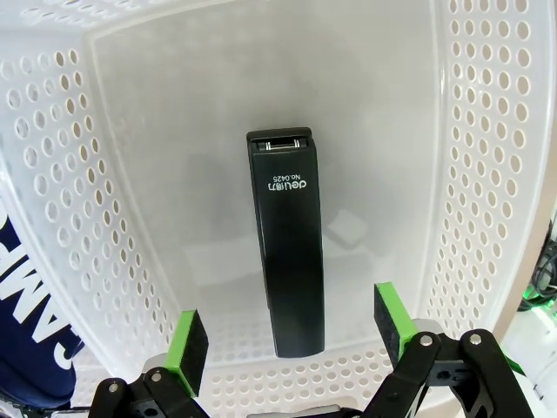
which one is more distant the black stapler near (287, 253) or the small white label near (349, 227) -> My answer is the small white label.
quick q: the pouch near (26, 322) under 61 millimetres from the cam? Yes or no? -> No.
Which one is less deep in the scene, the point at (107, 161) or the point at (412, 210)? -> The point at (107, 161) sits closer.
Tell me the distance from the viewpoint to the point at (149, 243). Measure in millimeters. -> The point at (149, 243) sits about 183 millimetres away.
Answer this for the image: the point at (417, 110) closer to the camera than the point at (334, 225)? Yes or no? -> Yes.
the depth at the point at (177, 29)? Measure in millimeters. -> The camera is 127 millimetres from the point at (177, 29).
